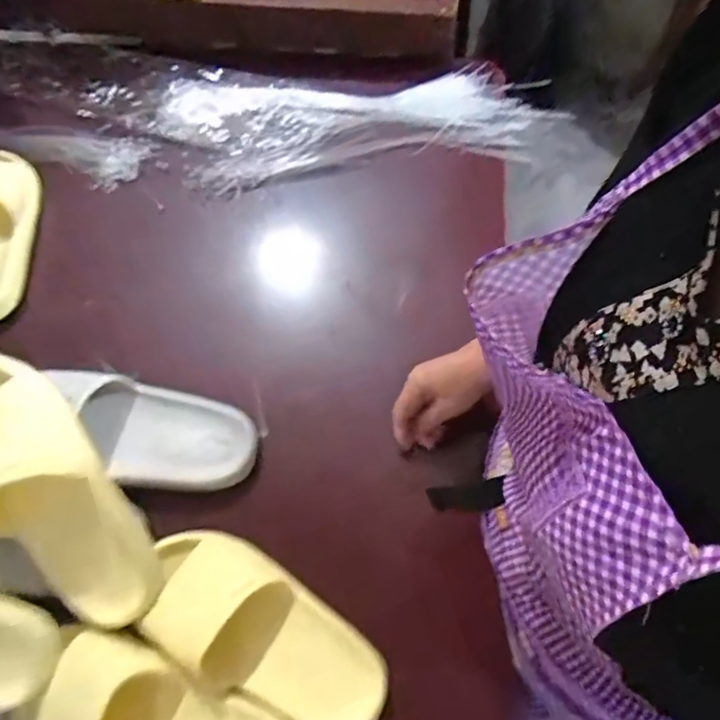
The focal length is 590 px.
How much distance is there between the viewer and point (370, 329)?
0.794 m

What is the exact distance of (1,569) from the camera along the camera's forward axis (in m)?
0.542

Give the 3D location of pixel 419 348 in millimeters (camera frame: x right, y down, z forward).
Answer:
(85, -16, 810)

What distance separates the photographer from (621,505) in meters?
0.235

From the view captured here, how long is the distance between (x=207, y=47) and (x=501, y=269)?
2.387 feet

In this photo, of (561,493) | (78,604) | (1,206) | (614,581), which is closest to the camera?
(614,581)

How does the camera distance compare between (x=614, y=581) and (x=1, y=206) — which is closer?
(x=614, y=581)

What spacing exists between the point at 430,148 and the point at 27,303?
0.523 m

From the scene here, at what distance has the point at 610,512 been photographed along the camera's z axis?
0.240 metres

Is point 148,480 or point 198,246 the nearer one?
point 148,480

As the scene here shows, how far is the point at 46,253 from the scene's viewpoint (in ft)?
2.339

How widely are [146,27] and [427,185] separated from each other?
0.457 metres

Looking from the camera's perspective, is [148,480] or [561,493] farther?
[148,480]

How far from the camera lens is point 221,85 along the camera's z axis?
2.767ft

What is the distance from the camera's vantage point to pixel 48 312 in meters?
0.693

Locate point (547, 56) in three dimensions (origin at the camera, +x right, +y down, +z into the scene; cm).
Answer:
(55.2, -88.5, 168.6)

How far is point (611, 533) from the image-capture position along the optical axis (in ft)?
0.780

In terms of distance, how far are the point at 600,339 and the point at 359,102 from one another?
670 millimetres

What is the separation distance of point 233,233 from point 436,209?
26.3cm

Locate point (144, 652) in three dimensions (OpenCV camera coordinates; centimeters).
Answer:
(-18.3, 25.2, 51.5)

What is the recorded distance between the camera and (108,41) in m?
0.871

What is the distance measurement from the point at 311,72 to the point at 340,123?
0.106 m

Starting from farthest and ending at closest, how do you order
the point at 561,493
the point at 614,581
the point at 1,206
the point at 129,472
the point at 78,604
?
the point at 1,206 > the point at 129,472 > the point at 78,604 > the point at 561,493 > the point at 614,581
